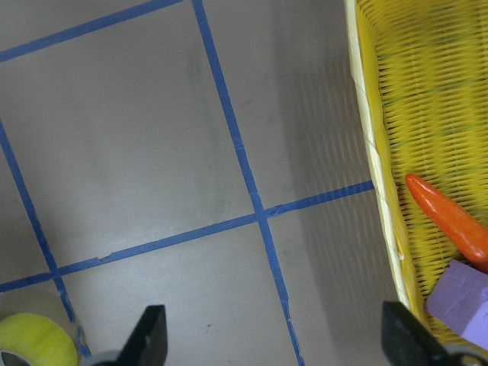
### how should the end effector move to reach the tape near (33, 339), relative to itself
24.1 centimeters to the left, then 13.1 centimeters down, then 20.2 centimeters forward

